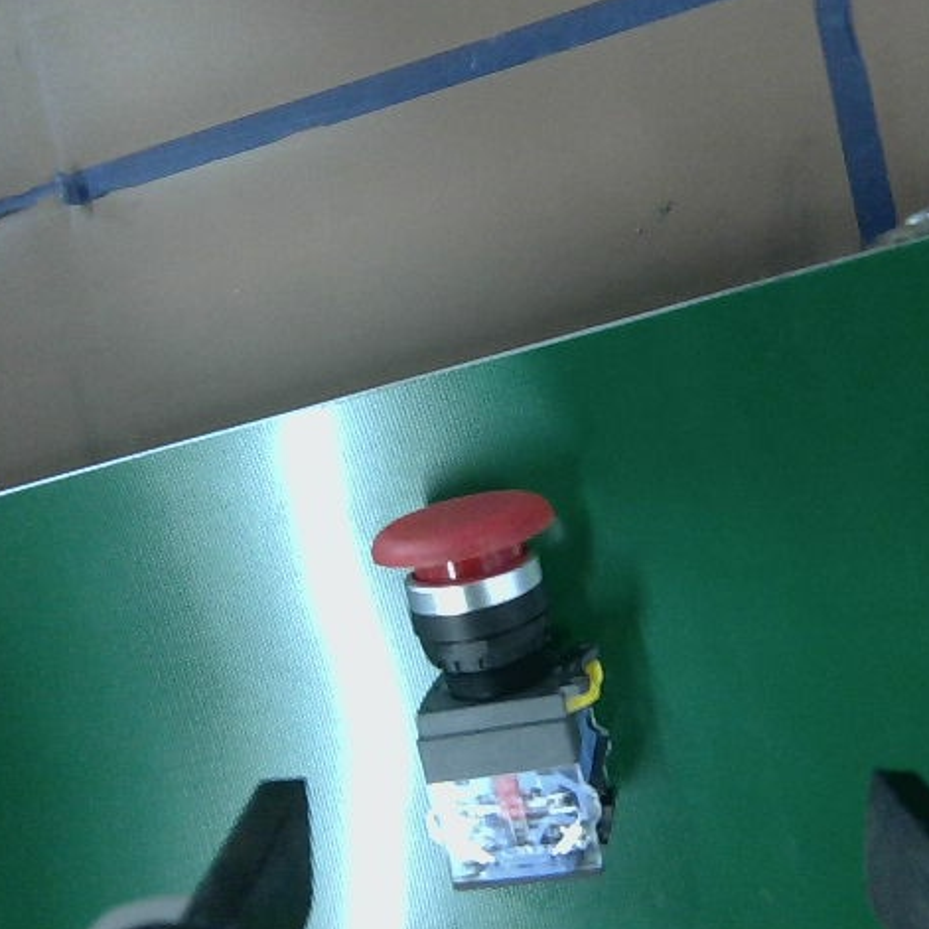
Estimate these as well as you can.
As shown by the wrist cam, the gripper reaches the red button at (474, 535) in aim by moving up.
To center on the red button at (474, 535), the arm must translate left.
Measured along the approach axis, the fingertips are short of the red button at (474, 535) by 3.1 centimetres.
